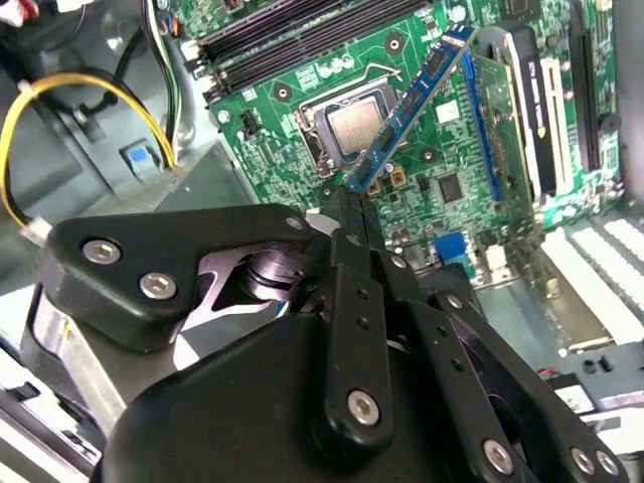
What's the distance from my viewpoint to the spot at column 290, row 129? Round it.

about 27 centimetres

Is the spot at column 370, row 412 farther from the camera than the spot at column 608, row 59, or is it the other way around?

the spot at column 608, row 59

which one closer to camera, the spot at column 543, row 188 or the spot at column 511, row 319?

the spot at column 543, row 188

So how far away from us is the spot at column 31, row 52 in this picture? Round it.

about 26 centimetres

